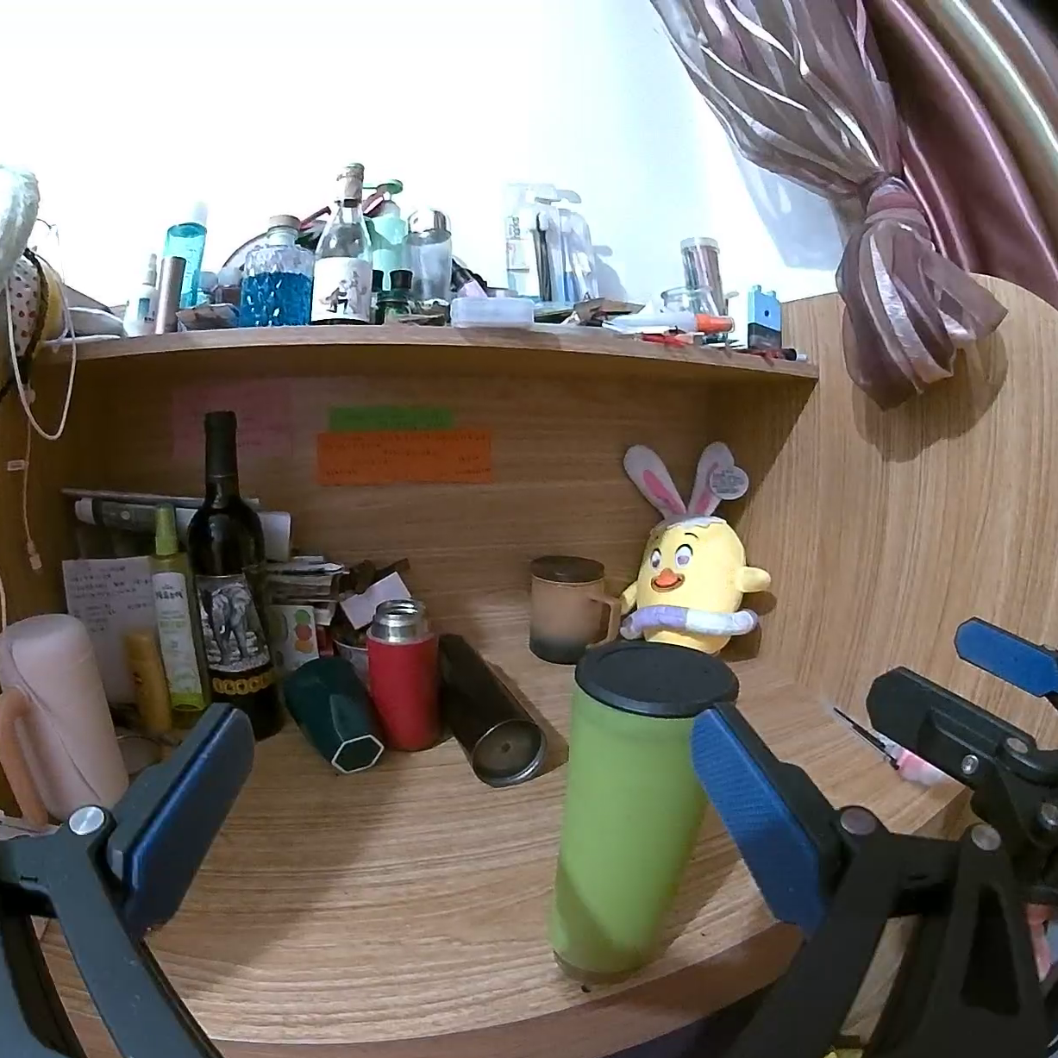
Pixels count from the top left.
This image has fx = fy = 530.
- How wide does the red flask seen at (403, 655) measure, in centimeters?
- 5.8 centimeters
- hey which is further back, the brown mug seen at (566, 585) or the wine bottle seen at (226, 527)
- the brown mug
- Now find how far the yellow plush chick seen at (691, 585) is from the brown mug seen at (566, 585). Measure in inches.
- 5.8 inches
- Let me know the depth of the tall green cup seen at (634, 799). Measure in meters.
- 0.176 meters
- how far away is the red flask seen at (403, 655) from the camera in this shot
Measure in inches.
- 16.7 inches
